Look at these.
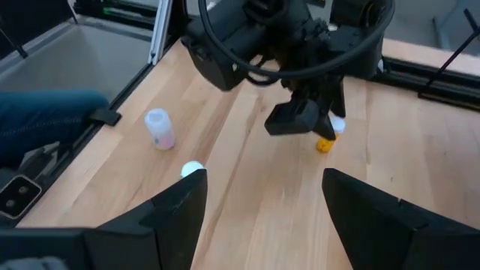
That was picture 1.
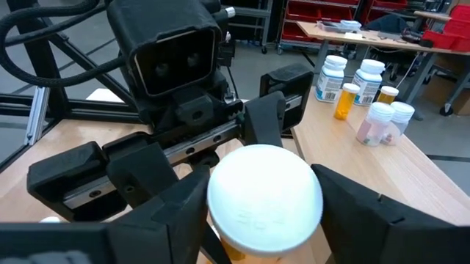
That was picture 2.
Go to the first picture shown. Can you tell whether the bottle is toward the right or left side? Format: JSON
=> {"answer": "left"}
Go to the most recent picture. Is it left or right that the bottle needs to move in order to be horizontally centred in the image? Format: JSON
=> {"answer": "left"}
